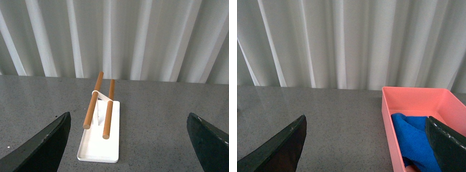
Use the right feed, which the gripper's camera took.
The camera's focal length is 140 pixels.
the blue towel at (412, 141) alignment move from the tool axis:
13.5 cm right, 20.4 cm down
the blue towel at (412, 141) depth along approach from fingertips:
14.9 cm
